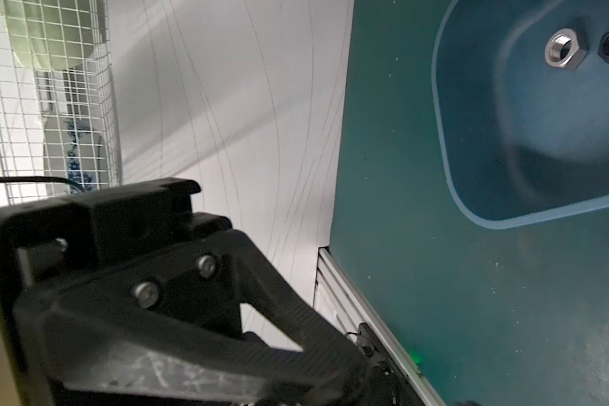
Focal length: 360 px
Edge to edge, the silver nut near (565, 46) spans 0.026 m.
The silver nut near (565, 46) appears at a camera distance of 0.252 m.
